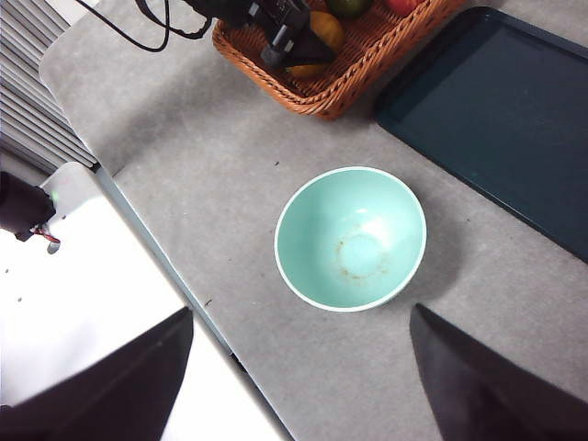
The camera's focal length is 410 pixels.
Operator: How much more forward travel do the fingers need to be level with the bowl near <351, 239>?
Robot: 240 mm
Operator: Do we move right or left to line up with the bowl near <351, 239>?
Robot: right
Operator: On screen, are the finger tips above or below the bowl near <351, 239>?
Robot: below
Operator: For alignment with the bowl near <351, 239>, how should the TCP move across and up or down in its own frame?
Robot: 45 mm right and 81 mm down
